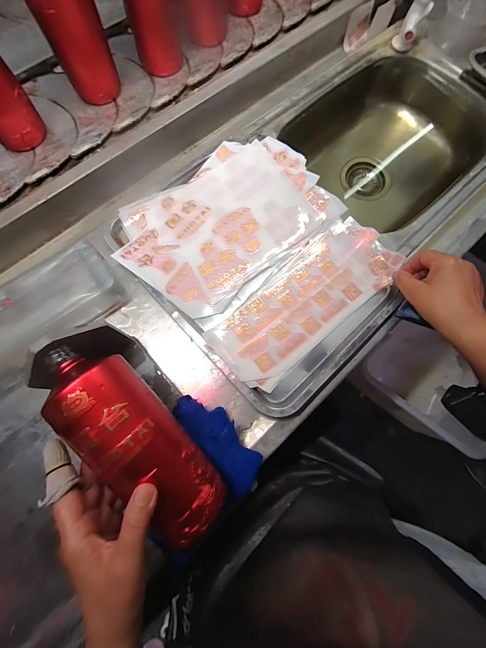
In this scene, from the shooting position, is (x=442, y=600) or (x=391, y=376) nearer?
(x=442, y=600)

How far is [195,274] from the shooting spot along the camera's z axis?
42.1cm

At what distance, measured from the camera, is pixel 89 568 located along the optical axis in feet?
0.72

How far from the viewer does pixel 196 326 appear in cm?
39.0

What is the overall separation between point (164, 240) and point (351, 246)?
29.0 centimetres

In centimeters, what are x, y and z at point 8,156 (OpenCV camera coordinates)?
(-38.0, -27.1, 45.3)

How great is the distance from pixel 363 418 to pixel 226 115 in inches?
42.14

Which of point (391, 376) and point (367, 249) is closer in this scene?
point (367, 249)

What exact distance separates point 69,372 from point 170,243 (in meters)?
0.24

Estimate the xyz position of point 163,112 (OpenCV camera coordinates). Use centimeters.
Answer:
(-13.9, -36.8, 48.6)

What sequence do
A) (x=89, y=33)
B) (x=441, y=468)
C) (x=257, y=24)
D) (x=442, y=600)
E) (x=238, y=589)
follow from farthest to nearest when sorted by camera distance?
1. (x=441, y=468)
2. (x=257, y=24)
3. (x=89, y=33)
4. (x=238, y=589)
5. (x=442, y=600)

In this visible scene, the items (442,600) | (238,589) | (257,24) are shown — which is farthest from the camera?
(257,24)

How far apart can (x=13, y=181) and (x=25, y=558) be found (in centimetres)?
53.1

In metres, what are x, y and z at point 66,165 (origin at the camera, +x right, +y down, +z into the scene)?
(-0.279, -0.252, 0.444)

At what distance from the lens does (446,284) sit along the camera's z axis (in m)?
0.33

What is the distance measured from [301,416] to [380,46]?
30.05 inches

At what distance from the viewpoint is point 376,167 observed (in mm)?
606

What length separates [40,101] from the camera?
1.576 feet

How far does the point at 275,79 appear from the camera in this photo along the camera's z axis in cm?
55.1

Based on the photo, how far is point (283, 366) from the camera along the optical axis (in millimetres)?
383

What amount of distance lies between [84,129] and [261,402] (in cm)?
52.2

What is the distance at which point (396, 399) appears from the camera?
848mm

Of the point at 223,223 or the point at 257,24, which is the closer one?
the point at 223,223
